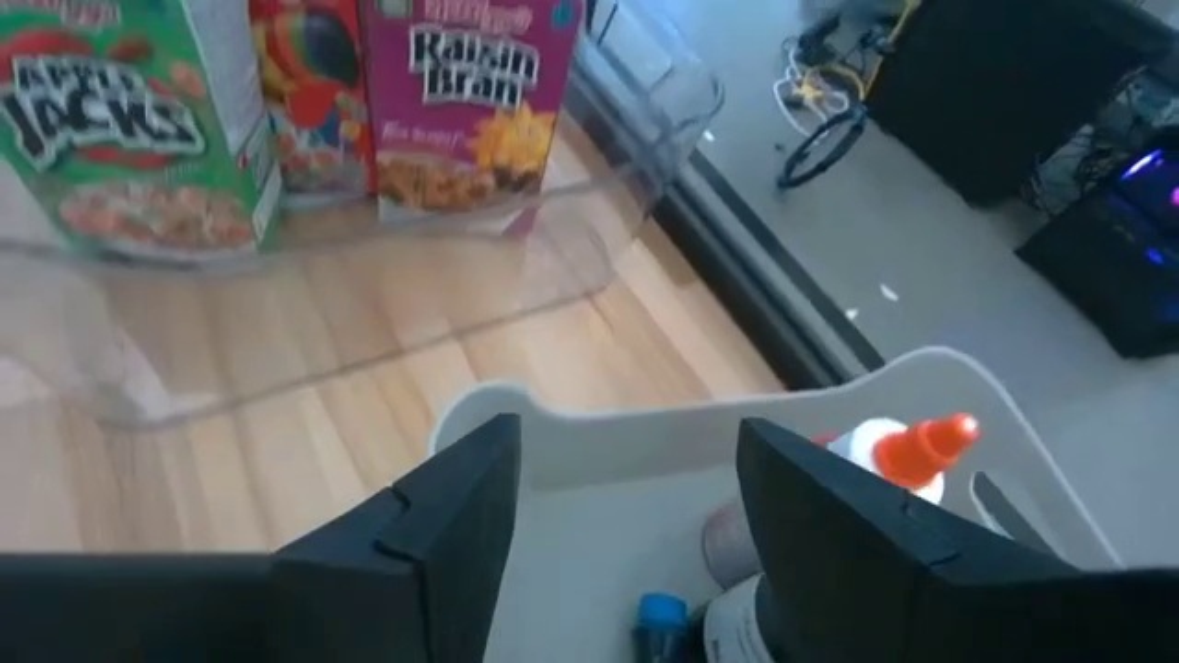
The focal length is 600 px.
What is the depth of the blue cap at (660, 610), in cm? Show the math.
True size ≈ 1.6 cm
Endpoints: (640, 609), (686, 612)
Size in pixels = √((686 − 640)² + (612 − 609)²) = 46 px
Depth = focal length × true size ÷ size in pixels = 600 × 1.6 ÷ 46 = 20.9 cm
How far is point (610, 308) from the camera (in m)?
0.285
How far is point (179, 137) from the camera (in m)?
0.194
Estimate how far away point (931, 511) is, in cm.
6.9
